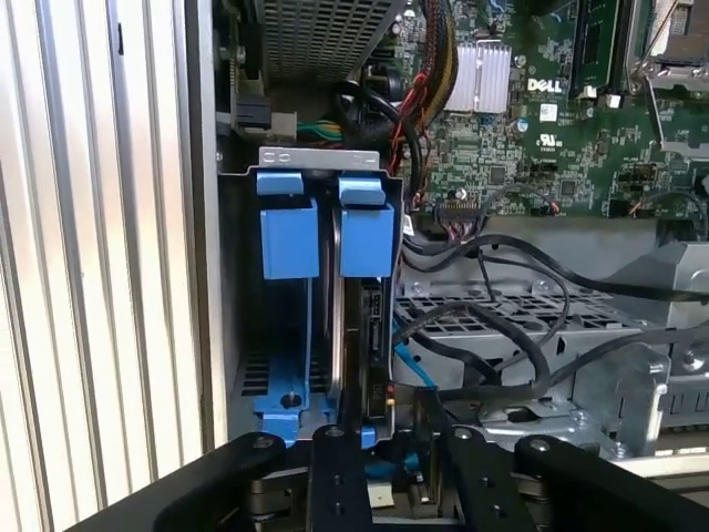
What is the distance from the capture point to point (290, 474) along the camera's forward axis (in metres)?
0.10

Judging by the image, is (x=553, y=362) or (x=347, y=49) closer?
(x=347, y=49)

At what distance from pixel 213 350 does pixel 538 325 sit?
19.5 cm

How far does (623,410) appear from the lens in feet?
0.74

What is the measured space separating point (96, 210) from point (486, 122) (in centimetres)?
27.1

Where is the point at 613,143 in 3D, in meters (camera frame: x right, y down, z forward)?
(0.195, -0.096, 0.327)

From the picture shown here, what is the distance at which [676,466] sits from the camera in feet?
0.66

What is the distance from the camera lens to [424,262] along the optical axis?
1.076 feet

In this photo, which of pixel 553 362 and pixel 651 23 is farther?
pixel 651 23

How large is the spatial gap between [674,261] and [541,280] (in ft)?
0.31

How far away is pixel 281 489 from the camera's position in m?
0.10

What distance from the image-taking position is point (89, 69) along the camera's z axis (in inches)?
10.84

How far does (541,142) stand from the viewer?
315mm

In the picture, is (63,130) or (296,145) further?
(63,130)

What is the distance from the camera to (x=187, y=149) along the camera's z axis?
0.30 meters

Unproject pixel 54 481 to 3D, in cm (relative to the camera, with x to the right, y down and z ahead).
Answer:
(-21.9, 15.4, 31.8)

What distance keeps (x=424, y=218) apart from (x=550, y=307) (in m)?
0.11
